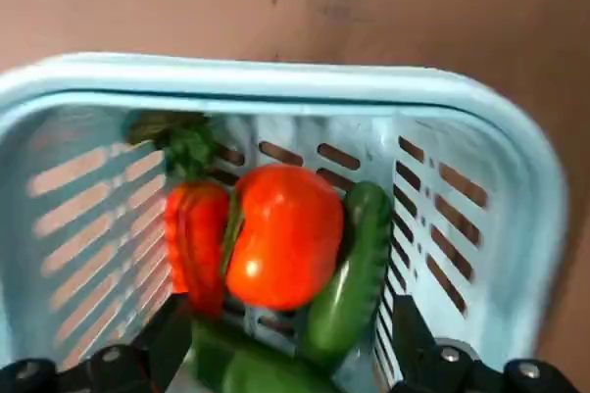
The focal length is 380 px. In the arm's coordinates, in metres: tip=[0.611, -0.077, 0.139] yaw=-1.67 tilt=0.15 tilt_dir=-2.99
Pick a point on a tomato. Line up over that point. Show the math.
Tomato: at (283, 235)
Going straight down, the gripper lands at: (295, 246)
Error right in the picture: about -0.007 m
Error up in the picture: about 0.007 m
Picture right, in the arm's axes = (cos(yaw), sin(yaw)) = (cos(-1.67), sin(-1.67)) = (-0.099, -0.995)
Picture up, in the arm's axes = (-sin(yaw), cos(yaw)) = (0.995, -0.099)
Move = error right * picture right + error up * picture up = -0.007 * (-0.099, -0.995) + 0.007 * (0.995, -0.099) = (0.008, 0.006) m
New position = tip + move = (0.611, -0.077) + (0.008, 0.006) = (0.619, -0.071) m
Length of the move = sqrt(0.008^2 + 0.006^2) = 0.010 m
Already lined up (within 0.02 m)? 0.010 < 0.02, so yes
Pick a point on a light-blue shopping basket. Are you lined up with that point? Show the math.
Light-blue shopping basket: at (293, 79)
Going straight down, the gripper lands at: (295, 246)
Error right in the picture: about 0.002 m
Error up in the picture: about 0.090 m
Picture right, in the arm's axes = (cos(yaw), sin(yaw)) = (cos(-1.67), sin(-1.67)) = (-0.099, -0.995)
Picture up, in the arm's axes = (-sin(yaw), cos(yaw)) = (0.995, -0.099)
Move = error right * picture right + error up * picture up = 0.002 * (-0.099, -0.995) + 0.090 * (0.995, -0.099) = (0.089, -0.011) m
New position = tip + move = (0.611, -0.077) + (0.089, -0.011) = (0.700, -0.088) m
Length of the move = sqrt(0.089^2 + (-0.011)^2) = 0.090 m
Lined up (within 0.02 m)? 0.090 >= 0.02, so no
